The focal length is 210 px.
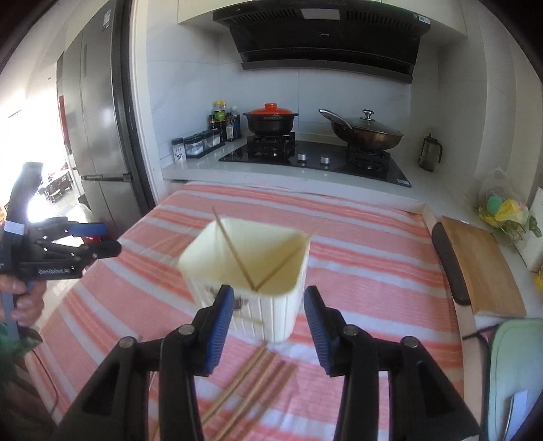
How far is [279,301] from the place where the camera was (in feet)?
0.725

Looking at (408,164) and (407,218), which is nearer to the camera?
(407,218)

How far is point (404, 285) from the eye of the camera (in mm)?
354

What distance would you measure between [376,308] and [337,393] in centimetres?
17.0

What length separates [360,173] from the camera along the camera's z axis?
67.3cm

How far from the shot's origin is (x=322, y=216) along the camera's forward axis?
0.558 meters

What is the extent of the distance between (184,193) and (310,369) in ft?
2.182

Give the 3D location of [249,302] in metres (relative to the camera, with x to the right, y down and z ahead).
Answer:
(-0.022, 0.079, 0.235)

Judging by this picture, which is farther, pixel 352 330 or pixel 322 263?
pixel 322 263

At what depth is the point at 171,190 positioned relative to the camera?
0.880 metres

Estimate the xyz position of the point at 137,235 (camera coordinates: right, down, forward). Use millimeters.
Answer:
(-372, 3, 512)

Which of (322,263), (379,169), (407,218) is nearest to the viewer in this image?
(322,263)

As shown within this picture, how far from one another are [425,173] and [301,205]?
2.271ft

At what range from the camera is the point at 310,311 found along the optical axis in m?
0.101

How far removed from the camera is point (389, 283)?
36.1cm

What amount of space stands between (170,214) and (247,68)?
896 mm

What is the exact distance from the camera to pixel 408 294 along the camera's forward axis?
0.334 meters

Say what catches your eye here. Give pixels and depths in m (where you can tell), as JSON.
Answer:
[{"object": "pot", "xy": [272, 120], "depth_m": 0.782}, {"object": "stove", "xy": [316, 159], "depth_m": 0.780}, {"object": "wok", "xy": [368, 132], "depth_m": 0.627}, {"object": "cutting board", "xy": [482, 268]}]
